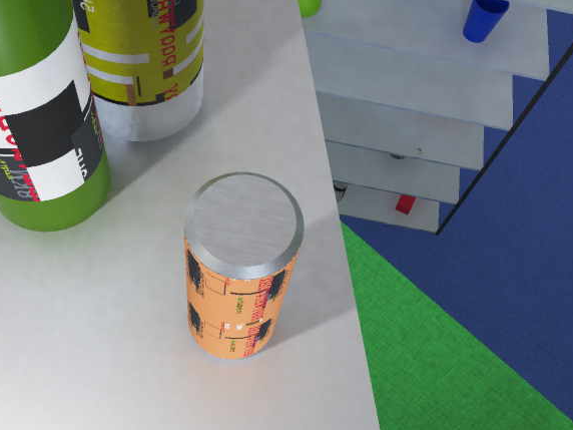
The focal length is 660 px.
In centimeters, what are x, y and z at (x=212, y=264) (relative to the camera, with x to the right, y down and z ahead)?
(-3.1, 2.1, 27.6)

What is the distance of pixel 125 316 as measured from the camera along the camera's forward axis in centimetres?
39.6

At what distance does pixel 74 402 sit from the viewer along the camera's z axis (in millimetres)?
369

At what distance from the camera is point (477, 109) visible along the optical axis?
170.0 centimetres

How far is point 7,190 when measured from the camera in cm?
37.1

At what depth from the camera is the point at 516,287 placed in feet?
7.078

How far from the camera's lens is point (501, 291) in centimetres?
214.4

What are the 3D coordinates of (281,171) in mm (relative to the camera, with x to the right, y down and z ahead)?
(-3, -30, 457)

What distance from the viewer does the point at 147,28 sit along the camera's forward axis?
14.25 inches

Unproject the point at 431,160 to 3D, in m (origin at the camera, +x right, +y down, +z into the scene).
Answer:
(0.409, -0.153, 1.856)

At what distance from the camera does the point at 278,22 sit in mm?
521

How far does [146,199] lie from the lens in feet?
1.425

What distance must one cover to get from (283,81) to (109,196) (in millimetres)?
158
